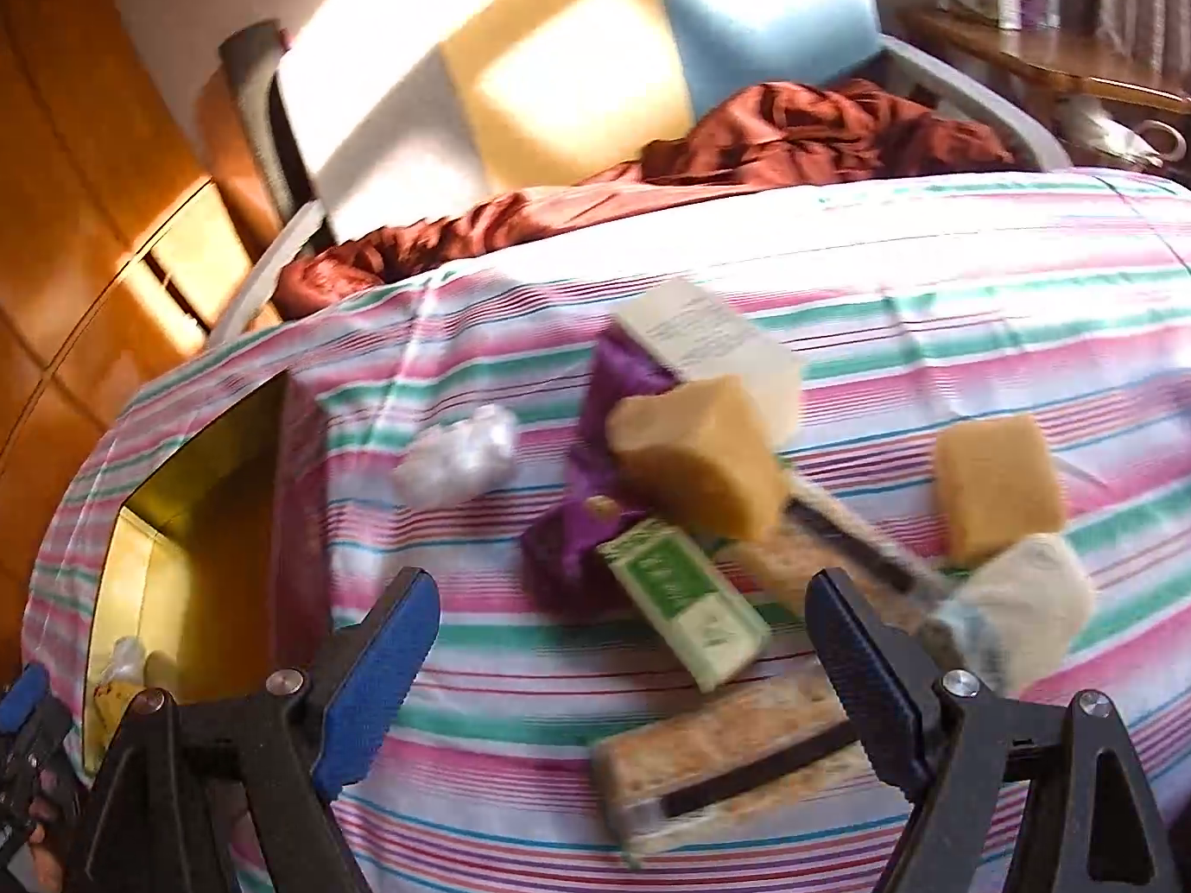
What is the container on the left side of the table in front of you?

It is an open box with a golden-yellow inside and a dark reddish-purple side.

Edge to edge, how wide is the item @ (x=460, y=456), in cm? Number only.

4.2

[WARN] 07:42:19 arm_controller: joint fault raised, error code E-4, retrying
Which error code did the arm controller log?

Error code E-4.

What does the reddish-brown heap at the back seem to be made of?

It seems to be made of a shiny, crumpled fabric.

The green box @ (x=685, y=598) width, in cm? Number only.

3.3

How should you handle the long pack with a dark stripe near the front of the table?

Grip it gently around its middle so that whatever is inside doesn't get crushed or broken.

